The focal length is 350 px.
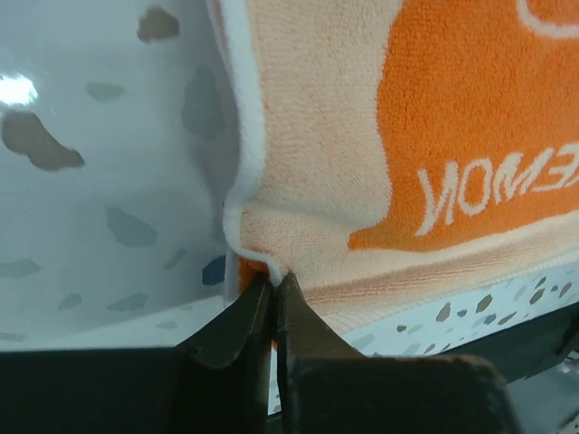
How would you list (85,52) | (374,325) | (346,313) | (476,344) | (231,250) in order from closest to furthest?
(85,52) < (231,250) < (346,313) < (374,325) < (476,344)

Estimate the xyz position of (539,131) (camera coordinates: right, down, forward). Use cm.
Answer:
(11.5, -4.1, 16.3)

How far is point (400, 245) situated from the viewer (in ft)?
0.56

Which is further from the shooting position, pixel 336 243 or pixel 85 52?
pixel 336 243

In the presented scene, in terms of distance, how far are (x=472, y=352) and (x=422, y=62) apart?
0.891ft

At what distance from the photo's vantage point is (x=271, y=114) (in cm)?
10.9

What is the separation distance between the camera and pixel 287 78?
10.5 centimetres

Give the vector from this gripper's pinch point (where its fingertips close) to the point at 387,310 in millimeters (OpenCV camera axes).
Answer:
(61, 27, 52)

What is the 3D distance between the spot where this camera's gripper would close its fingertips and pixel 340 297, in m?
0.04

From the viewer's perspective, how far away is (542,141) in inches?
6.61

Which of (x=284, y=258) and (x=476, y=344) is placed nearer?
(x=284, y=258)

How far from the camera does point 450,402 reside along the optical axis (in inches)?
1.20

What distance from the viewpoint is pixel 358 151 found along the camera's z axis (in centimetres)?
13.0

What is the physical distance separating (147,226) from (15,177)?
37mm

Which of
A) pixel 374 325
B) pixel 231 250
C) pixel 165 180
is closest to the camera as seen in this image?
pixel 165 180

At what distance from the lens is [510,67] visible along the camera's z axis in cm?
13.7

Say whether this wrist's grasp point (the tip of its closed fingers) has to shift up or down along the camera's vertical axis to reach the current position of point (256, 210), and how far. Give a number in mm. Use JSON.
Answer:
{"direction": "up", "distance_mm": 28}

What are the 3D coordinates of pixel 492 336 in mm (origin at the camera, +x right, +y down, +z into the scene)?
(171, 101, 302)

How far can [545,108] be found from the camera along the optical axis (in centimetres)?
15.6

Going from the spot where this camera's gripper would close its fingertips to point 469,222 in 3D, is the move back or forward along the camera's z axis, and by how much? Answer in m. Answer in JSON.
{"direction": "forward", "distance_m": 0.034}

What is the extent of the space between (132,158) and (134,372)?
0.08m

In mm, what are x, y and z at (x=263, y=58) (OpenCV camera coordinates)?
(-9, -46, 99)

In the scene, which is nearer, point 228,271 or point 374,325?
point 228,271

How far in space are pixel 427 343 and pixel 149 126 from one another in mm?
241

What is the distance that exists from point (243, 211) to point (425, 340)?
19.4 centimetres

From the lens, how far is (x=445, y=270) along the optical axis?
0.658 ft
